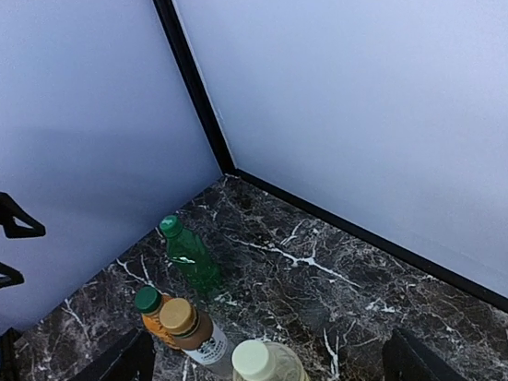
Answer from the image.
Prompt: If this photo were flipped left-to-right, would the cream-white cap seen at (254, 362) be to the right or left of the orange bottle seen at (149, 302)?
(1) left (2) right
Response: 1

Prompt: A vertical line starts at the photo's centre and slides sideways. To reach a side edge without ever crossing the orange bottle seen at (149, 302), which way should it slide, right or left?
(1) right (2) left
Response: 1

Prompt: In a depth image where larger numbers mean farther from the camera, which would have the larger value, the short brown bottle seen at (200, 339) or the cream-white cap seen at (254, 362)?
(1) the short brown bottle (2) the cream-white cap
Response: 1

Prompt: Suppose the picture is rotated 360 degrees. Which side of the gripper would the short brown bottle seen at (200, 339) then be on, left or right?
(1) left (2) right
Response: 1

